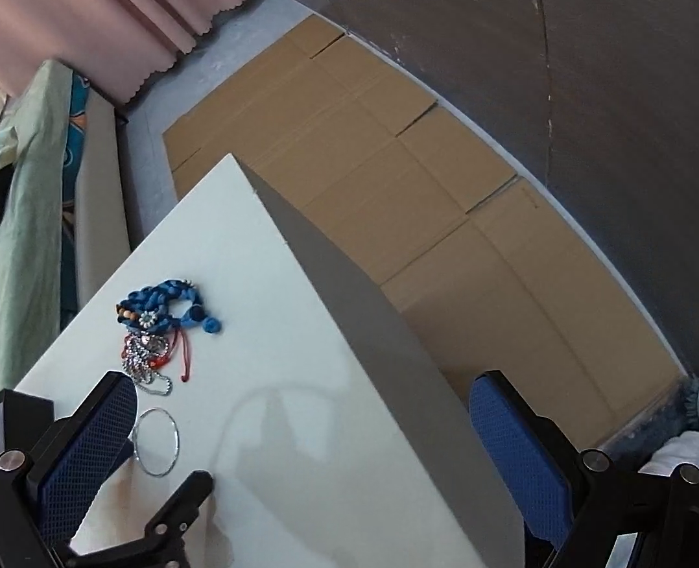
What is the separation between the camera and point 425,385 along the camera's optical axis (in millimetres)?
324

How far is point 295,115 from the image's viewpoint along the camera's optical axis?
952mm

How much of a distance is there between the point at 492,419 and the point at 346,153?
2.648 feet

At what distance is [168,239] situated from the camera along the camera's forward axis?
0.299 m

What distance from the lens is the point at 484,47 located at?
485 millimetres

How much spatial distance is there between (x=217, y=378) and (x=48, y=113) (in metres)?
1.113

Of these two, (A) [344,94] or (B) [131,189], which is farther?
(B) [131,189]

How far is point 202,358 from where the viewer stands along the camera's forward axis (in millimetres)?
247

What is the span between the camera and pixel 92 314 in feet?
1.047

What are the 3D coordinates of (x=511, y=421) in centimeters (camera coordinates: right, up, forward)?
(4.0, -3.3, 8.7)

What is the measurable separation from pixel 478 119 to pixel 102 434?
78.1 cm

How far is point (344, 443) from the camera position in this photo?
0.623ft

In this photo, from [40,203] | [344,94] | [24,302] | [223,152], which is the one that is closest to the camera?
[24,302]

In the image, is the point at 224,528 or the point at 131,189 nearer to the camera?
the point at 224,528

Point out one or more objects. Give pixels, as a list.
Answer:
- hoop (157,443)

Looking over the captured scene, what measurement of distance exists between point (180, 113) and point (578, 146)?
124.2 centimetres

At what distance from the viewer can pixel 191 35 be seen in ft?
4.136

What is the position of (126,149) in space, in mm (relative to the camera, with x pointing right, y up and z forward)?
(-848, 514, 1298)
